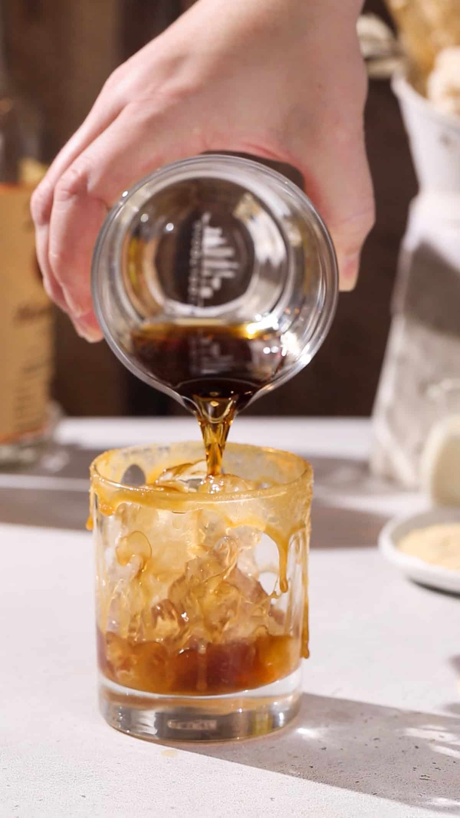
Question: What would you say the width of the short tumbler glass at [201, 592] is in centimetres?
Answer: about 7.1 centimetres

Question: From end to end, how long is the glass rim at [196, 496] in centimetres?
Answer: about 7.4 centimetres

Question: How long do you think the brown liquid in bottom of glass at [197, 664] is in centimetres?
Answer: about 6.7 centimetres

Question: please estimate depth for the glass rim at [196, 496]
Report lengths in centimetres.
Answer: about 53.5 centimetres

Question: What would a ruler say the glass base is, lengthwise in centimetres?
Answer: about 6.7 centimetres

